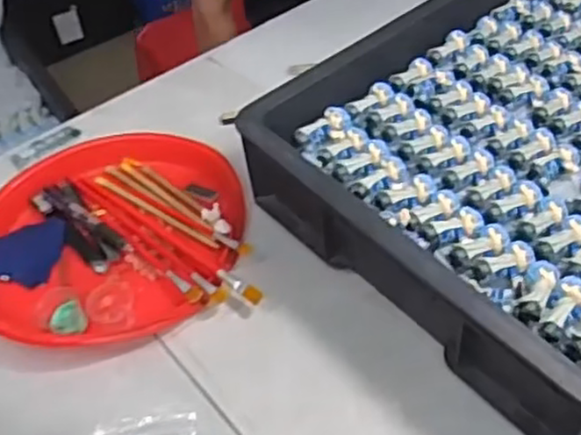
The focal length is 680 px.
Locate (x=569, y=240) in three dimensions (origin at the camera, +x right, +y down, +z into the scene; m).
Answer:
(0.241, 0.021, 0.565)

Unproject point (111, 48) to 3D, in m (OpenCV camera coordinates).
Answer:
(-0.513, -0.503, 2.086)

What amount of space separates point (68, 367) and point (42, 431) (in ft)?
0.20

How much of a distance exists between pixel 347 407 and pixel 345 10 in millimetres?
549

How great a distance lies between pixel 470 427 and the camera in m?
0.55

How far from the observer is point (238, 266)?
2.231 ft

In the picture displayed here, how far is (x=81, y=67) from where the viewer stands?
2.06 m

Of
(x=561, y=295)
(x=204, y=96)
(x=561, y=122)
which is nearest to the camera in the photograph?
(x=561, y=295)

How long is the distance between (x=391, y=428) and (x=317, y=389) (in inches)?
2.80

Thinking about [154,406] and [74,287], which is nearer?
[154,406]

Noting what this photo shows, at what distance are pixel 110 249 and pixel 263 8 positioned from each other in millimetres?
714

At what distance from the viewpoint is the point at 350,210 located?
564mm

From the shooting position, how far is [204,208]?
719 millimetres

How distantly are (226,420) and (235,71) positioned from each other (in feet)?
1.44

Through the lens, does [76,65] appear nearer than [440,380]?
No

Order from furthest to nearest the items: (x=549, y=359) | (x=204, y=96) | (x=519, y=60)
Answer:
(x=204, y=96), (x=519, y=60), (x=549, y=359)

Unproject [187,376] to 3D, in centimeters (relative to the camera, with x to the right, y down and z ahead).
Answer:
(-8.2, 13.1, 61.8)

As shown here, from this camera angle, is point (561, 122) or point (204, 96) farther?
point (204, 96)

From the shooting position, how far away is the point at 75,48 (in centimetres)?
212.6

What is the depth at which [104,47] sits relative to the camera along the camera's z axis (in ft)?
6.88

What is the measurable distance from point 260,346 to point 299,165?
16.4 centimetres

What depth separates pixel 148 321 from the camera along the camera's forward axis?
65.7 centimetres

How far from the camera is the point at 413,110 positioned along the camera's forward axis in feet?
2.23
